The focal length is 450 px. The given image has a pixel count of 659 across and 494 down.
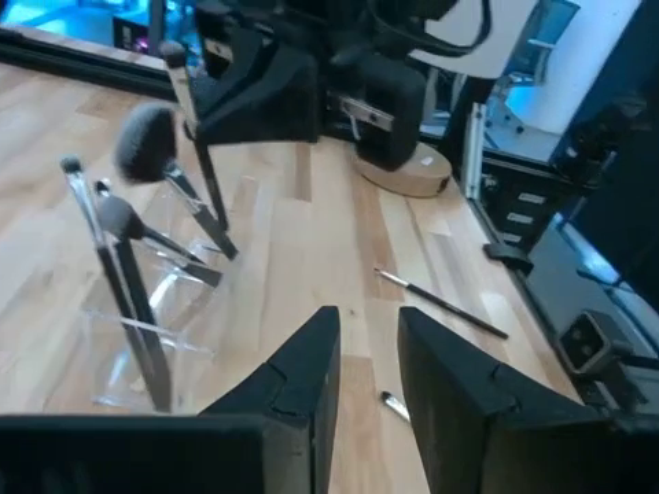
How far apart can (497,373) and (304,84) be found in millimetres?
226

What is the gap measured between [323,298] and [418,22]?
235 mm

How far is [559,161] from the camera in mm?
820

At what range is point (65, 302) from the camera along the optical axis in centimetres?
33.0

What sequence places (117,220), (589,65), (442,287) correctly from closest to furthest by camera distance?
(117,220) < (442,287) < (589,65)

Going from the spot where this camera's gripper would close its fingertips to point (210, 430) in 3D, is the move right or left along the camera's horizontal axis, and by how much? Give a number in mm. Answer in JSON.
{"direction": "left", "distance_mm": 20}

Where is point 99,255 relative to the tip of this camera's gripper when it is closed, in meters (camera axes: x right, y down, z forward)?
(-0.139, -0.015, 0.139)

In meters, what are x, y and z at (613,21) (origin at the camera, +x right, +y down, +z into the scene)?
(2.030, -1.617, 3.162)

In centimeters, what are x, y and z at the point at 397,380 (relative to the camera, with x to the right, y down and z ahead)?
(5.4, 10.6, 35.0)

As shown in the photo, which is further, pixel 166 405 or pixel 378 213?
pixel 378 213

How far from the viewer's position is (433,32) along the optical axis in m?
0.51

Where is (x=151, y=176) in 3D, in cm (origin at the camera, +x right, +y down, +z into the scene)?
(-12.2, -4.9, 30.6)

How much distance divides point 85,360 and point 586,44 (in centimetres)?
410.9

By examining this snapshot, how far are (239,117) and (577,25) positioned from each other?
416.4 centimetres

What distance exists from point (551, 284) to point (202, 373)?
7.476 feet

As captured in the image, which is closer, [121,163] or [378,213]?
[121,163]

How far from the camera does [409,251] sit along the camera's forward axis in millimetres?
508

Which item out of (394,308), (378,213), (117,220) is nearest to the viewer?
(117,220)

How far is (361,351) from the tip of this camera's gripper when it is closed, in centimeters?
26.5

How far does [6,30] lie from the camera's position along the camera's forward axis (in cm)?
68.8

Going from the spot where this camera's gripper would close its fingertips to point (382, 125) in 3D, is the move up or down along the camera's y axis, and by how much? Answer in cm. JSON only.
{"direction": "up", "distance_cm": 8.9}

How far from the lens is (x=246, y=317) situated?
365 mm

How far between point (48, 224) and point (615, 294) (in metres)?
2.62

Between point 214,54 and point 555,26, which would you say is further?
point 555,26

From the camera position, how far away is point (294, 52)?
266 mm

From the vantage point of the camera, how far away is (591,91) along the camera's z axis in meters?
2.70

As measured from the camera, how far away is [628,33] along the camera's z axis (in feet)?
8.10
